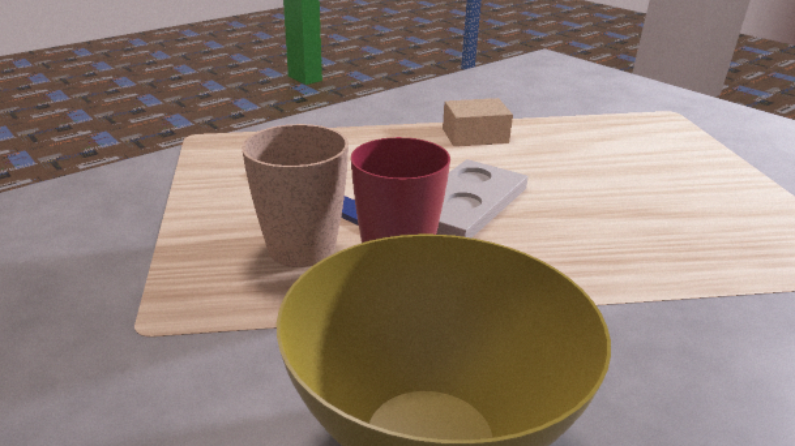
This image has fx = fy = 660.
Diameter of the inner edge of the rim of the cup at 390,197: 6.9 cm
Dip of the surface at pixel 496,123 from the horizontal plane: 90 deg
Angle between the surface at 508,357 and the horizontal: 58 deg
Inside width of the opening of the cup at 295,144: 7.8 cm
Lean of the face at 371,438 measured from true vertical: 11 deg
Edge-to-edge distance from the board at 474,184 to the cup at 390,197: 5.2 cm
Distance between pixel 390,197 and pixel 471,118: 31.8 cm
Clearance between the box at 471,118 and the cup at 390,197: 24.0 cm
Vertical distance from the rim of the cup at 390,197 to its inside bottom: 10.0 cm
